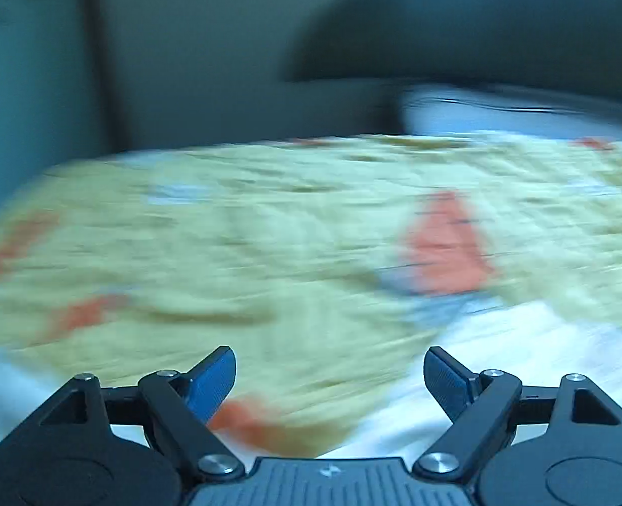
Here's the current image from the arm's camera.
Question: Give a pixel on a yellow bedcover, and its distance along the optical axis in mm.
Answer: (283, 240), 372 mm

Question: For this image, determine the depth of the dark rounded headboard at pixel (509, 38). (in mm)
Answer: approx. 1010 mm

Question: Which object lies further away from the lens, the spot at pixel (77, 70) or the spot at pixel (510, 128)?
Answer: the spot at pixel (77, 70)

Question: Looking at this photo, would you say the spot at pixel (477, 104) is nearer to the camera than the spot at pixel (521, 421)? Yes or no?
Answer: no

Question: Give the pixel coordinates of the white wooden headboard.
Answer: white wooden headboard not found

